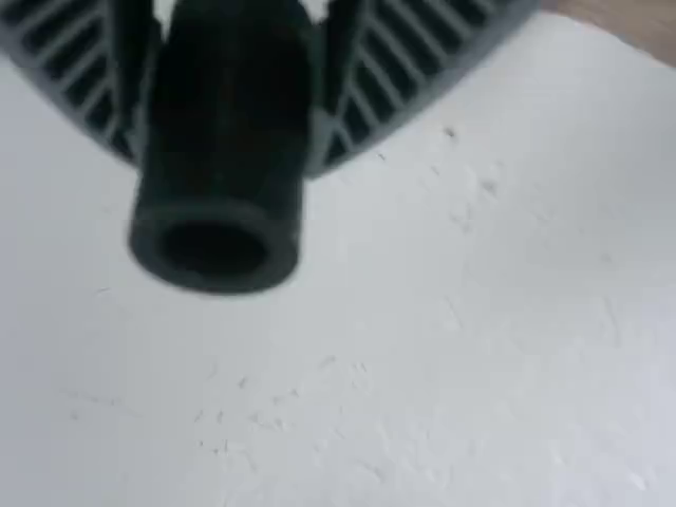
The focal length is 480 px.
I'd like the distance from the camera to the point at (153, 77). (Unit: centimeters) Roughly is fine. 6 cm
